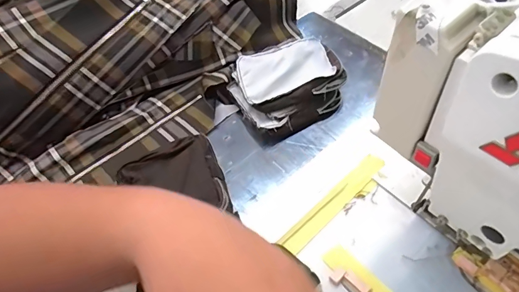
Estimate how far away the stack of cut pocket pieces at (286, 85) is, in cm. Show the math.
Endpoints: (239, 109), (338, 59)
Real size ~ 15.6 cm
Size in pixels = sqrt((338 - 239)**2 + (109 - 59)**2) = 111 px
Focal length ~ 380 px
Distance from the camera = focal length * real size / size in pixels = 380 * 15.6 / 111 = 53.4 cm
